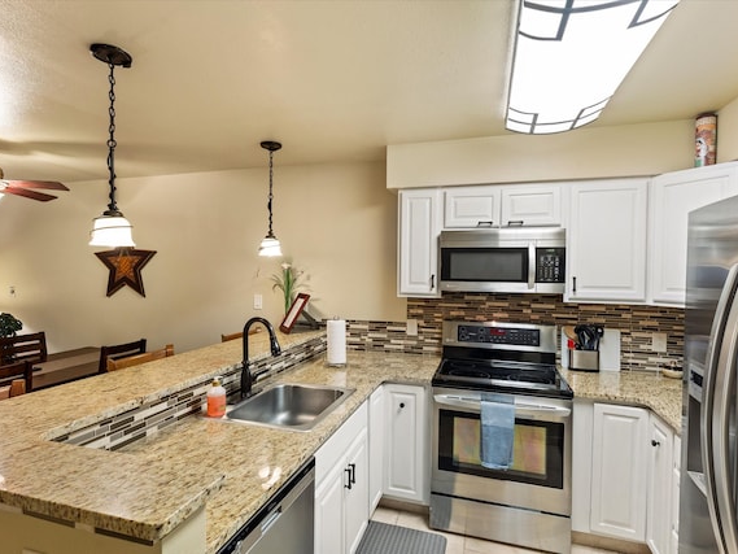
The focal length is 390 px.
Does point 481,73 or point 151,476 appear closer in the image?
point 151,476

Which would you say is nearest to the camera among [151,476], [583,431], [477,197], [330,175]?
[151,476]

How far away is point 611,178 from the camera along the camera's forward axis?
2379 millimetres

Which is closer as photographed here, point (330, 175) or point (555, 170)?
point (555, 170)

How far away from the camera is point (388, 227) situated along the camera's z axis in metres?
3.13

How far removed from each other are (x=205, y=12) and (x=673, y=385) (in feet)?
9.61

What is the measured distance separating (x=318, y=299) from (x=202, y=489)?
253cm

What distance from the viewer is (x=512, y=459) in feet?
7.19

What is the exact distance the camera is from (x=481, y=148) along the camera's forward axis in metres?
2.58

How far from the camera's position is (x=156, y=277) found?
3.80 meters

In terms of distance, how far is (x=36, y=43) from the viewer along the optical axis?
1532 millimetres

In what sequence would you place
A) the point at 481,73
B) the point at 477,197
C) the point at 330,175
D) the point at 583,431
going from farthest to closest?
the point at 330,175 > the point at 477,197 > the point at 583,431 > the point at 481,73

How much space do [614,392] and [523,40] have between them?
182 centimetres

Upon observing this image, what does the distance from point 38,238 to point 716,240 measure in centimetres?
550

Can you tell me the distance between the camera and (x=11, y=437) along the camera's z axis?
1079 mm

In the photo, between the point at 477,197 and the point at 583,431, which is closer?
the point at 583,431

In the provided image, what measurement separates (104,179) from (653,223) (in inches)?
185

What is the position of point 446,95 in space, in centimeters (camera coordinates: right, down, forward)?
(39, -91, 197)

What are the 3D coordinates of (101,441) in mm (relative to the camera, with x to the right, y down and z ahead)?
(-905, 558, 1327)

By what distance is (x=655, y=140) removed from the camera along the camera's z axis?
2.30 m

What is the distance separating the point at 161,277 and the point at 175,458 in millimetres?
2884

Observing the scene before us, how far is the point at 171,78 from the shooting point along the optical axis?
1.83 meters

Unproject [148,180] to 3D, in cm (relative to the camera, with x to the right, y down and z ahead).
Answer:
(-214, -93, 380)
